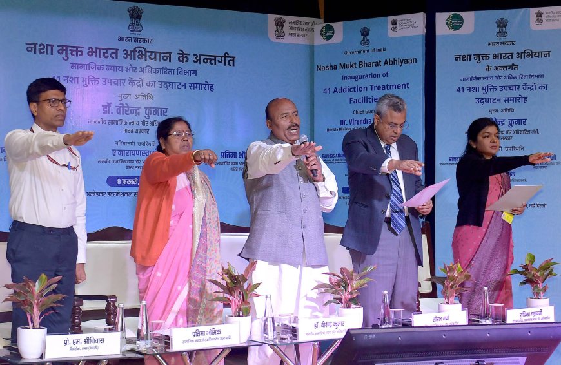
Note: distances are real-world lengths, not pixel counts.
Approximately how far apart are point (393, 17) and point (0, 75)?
9.93 ft

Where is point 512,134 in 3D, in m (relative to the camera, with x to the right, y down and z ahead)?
(1.82, -0.38, 5.37)

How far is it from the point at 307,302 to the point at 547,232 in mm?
2722

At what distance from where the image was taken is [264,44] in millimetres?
5750

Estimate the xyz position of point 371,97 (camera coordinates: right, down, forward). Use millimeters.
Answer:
(749, -693, 5629)

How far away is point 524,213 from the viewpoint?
17.4 ft

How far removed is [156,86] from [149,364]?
274 centimetres

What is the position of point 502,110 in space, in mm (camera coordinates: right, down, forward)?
(1751, -564, 5406)

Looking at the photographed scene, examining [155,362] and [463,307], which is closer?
[155,362]

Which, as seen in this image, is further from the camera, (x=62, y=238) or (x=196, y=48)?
(x=196, y=48)

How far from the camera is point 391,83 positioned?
554 cm

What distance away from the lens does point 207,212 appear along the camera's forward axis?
355 centimetres

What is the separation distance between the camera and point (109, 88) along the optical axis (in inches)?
208

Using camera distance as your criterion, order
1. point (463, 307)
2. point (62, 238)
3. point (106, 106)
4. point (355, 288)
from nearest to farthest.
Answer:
1. point (355, 288)
2. point (62, 238)
3. point (463, 307)
4. point (106, 106)

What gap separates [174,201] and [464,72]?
2.98m

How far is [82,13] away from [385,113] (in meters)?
2.82

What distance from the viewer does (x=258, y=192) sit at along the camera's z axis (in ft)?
11.1

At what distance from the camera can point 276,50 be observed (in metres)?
5.79

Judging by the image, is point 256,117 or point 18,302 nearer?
point 18,302

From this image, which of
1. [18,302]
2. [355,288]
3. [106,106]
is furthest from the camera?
[106,106]

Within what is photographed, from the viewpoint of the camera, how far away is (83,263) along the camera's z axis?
3.60m

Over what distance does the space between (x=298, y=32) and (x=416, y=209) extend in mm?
2800

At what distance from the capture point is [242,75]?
18.6ft
